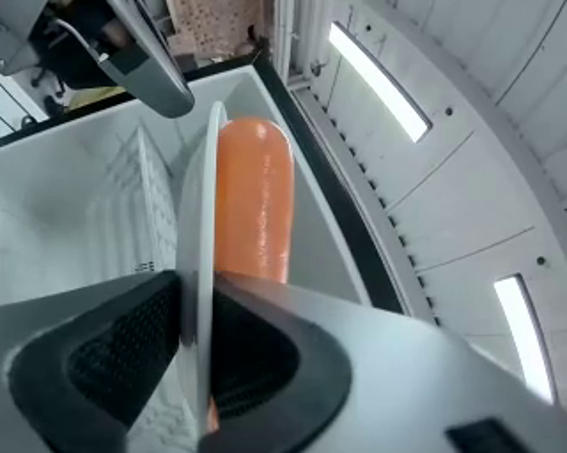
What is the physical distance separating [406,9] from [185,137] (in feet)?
7.167

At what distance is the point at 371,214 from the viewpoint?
3.222 m

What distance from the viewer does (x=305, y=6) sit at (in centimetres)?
256.1

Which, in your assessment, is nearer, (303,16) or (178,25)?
(178,25)

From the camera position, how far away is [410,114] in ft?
5.627

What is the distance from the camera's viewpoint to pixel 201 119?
31.8cm

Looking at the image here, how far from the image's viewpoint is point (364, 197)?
10.754 feet

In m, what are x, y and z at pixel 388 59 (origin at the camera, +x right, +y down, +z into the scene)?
(0.989, -1.318, 2.052)

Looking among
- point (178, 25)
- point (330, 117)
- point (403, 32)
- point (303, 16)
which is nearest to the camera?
point (403, 32)

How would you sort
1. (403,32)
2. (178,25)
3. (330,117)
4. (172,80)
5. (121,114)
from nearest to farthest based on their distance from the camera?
(172,80)
(121,114)
(403,32)
(178,25)
(330,117)

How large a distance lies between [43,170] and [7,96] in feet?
0.947

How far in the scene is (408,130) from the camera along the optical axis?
1.801 meters

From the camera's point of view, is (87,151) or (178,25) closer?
(87,151)

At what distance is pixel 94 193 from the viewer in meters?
0.341

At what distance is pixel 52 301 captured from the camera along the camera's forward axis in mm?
71

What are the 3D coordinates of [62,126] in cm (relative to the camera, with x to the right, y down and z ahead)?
(-25.9, -10.8, 23.0)

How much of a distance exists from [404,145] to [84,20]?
2.741 meters

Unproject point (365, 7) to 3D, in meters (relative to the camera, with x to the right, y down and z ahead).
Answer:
(0.767, -1.570, 1.686)

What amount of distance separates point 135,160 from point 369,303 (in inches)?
12.50

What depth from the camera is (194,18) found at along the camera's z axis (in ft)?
7.426

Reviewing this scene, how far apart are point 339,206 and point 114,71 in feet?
0.685

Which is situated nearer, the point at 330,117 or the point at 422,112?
the point at 422,112

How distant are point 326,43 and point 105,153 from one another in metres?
3.137
